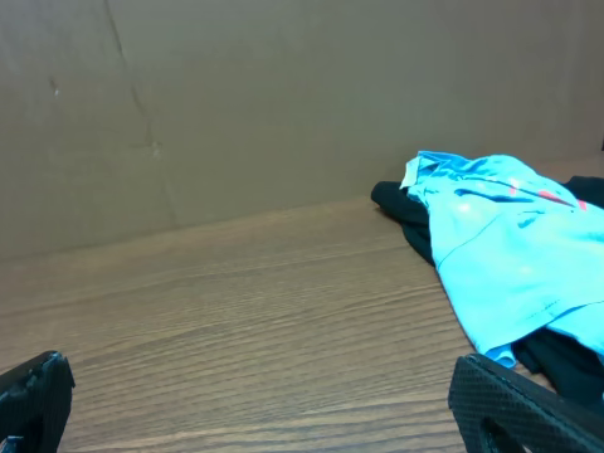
The distance separating the light blue garment at pixel column 545, row 262 from the fingertips is 0.336m.
